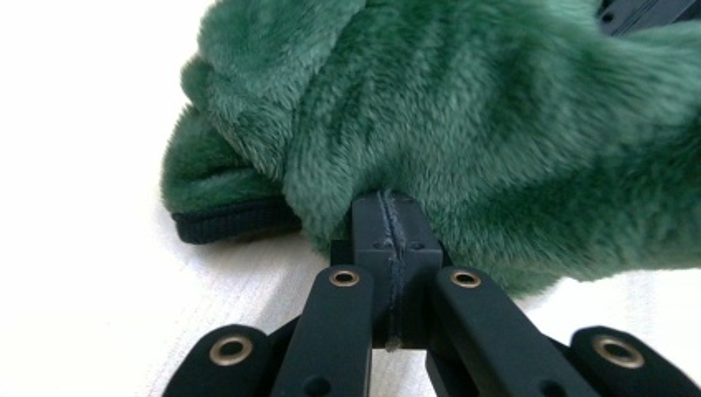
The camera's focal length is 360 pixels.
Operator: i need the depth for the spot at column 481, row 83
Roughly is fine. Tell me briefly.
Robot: Roughly 0.09 meters from the viewpoint.
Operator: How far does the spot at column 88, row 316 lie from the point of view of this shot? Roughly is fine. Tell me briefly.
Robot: 0.11 meters or so.
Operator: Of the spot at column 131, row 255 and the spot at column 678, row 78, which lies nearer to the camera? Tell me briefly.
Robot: The spot at column 678, row 78, I think.
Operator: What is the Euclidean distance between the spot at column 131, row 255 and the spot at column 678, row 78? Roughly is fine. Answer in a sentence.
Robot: It comes to 0.15 meters.
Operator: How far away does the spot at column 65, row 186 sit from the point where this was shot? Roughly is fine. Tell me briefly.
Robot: Approximately 0.12 meters.
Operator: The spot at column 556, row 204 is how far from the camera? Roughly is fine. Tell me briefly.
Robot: Depth: 0.10 meters.
